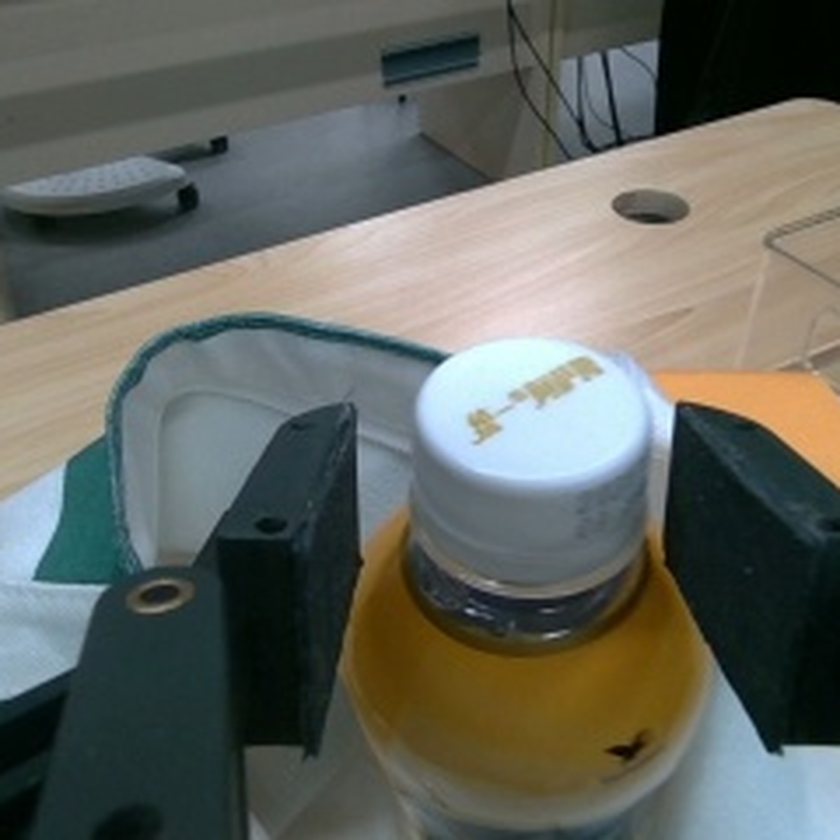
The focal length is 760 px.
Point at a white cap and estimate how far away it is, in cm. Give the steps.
Pixel: (530, 414)
Opposite edges: (524, 586), (536, 341)
Apparent size = √((536 - 524)² + (586 - 341)²) = 245 px
Real size ≈ 2.6 cm
Distance = focal length · real size / apparent size = 760 · 2.6 / 245 = 8.1 cm
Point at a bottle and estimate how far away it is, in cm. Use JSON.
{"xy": [530, 666], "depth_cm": 8.6}
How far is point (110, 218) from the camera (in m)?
1.83
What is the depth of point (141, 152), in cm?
132.7
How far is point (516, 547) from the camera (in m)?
0.08
